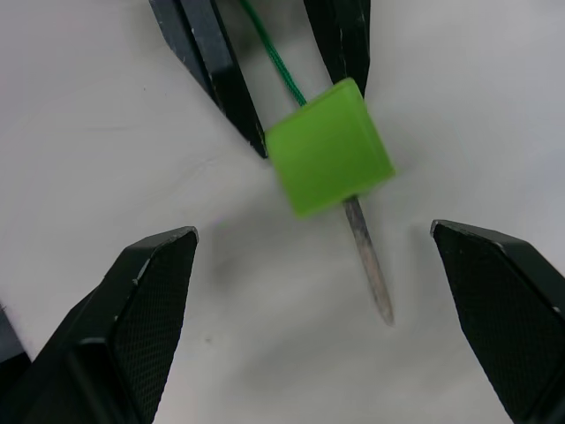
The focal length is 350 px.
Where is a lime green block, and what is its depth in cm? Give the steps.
Pixel: (328, 156)
Opposite edges: (276, 170), (375, 126)
Apparent span = sqrt((375 - 276)^2 + (170 - 126)^2) = 108 px
Real span ≈ 3.3 cm
Distance = focal length * real span / apparent span = 350 * 3.3 / 108 = 10.7 cm
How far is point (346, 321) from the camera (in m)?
0.12
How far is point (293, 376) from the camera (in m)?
0.11
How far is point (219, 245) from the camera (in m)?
0.12
